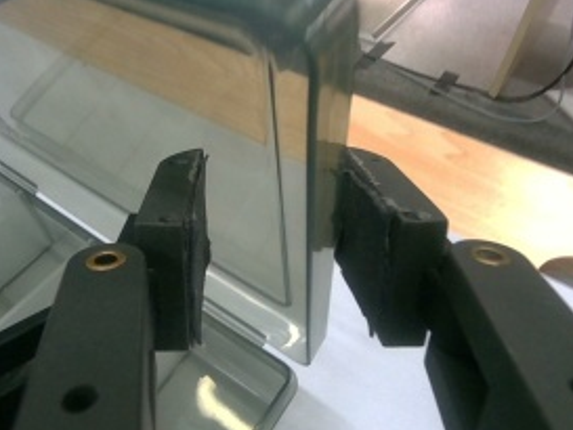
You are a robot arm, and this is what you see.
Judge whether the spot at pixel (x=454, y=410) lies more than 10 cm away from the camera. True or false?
False
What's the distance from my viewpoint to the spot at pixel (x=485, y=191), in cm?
Roughly 29.1 cm
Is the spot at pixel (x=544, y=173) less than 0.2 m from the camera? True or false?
False
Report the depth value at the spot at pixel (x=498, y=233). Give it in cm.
Roughly 27.1 cm
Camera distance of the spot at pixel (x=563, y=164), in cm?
Roughly 127.0 cm
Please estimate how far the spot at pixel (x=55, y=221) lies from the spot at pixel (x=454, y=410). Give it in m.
Roughly 0.190 m
